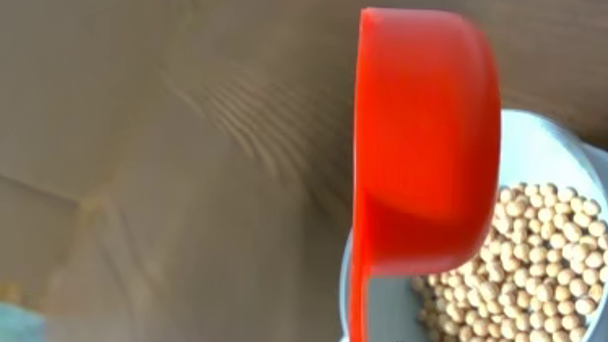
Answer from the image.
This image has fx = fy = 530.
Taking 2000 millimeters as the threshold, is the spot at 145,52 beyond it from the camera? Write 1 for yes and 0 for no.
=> 0
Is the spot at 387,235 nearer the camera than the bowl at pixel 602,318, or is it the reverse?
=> The spot at 387,235
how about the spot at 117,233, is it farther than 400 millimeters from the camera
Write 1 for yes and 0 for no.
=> 1
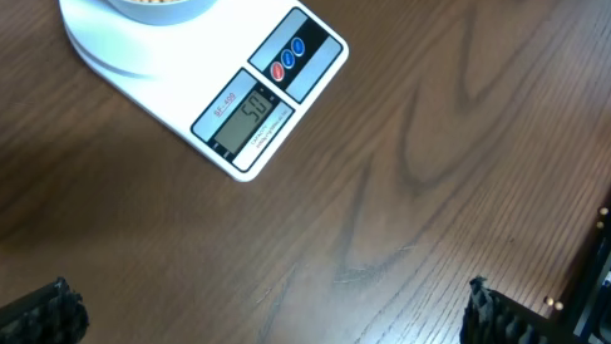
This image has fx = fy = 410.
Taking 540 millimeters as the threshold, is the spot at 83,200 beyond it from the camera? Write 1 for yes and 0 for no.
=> 0
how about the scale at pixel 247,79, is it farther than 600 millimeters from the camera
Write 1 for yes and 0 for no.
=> 0
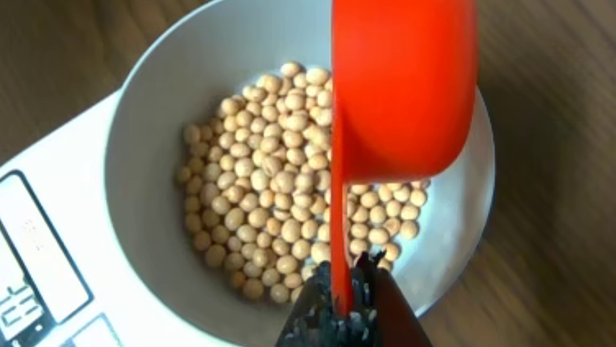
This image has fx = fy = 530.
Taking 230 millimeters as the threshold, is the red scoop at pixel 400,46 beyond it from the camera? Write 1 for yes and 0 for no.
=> 0
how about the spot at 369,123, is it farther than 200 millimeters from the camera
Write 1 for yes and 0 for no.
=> 0
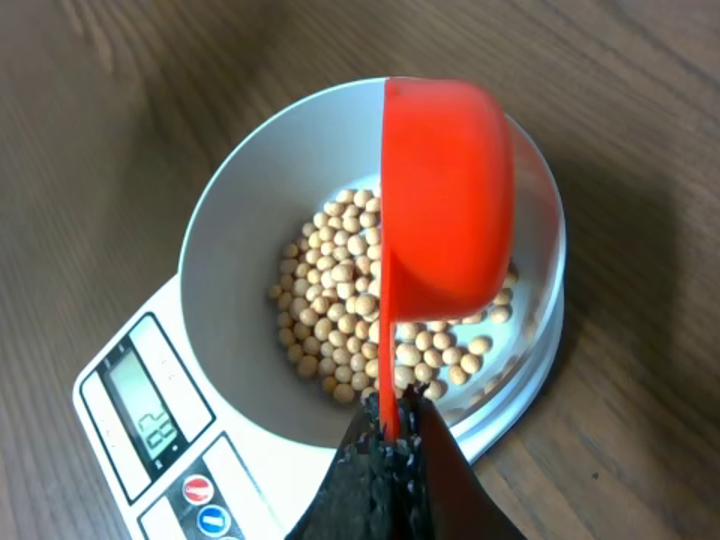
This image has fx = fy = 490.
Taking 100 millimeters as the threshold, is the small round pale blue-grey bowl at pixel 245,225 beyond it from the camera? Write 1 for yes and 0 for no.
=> 1
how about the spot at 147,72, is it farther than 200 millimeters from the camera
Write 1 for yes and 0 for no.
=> 1
